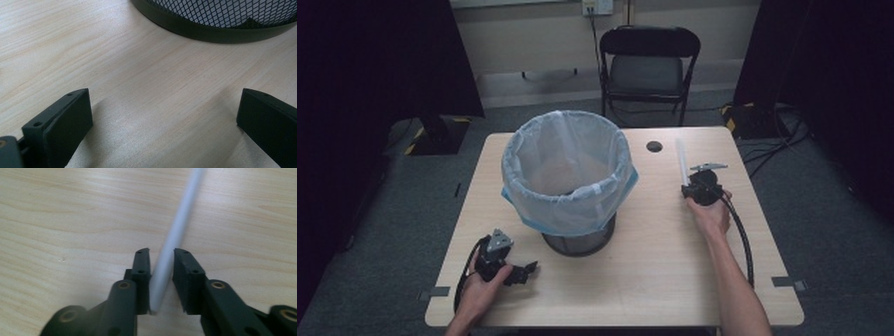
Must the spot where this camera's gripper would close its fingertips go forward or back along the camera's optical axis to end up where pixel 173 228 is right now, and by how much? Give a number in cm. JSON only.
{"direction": "forward", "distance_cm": 1.9}

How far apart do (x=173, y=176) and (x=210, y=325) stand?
153mm

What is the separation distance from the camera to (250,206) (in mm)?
146

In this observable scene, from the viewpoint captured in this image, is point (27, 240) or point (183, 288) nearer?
point (183, 288)

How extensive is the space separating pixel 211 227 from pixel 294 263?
6.8 centimetres

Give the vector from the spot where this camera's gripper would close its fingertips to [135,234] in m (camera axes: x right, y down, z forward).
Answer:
(-0.020, -0.022, 0.019)

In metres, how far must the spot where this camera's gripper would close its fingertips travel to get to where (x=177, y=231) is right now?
0.032

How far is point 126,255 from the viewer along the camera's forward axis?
122 mm

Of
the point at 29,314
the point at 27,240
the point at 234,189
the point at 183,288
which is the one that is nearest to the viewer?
the point at 183,288

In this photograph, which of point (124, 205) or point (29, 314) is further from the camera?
point (124, 205)

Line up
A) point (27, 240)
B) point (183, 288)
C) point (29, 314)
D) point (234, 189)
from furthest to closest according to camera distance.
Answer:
point (234, 189) → point (27, 240) → point (29, 314) → point (183, 288)

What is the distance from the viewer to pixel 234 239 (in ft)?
0.421

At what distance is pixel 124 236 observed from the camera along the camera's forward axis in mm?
131

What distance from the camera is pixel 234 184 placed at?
0.160 meters

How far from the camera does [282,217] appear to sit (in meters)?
0.139

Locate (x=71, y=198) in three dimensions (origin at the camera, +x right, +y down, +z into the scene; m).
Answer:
(-0.077, -0.054, 0.152)

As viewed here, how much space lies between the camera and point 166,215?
14.1cm

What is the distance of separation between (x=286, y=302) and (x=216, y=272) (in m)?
0.049

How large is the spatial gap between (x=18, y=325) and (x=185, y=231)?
138mm

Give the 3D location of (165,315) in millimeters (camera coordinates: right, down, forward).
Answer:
(12, 43, 101)

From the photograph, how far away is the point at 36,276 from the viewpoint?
0.114m

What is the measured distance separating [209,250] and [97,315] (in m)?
0.098

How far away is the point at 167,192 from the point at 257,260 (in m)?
0.102

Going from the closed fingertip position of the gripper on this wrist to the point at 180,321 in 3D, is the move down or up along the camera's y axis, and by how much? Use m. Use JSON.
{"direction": "down", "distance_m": 0.039}

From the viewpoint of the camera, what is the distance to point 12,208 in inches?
5.79

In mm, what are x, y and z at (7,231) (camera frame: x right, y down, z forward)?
(-125, -17, 134)

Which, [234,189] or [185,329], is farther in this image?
[234,189]
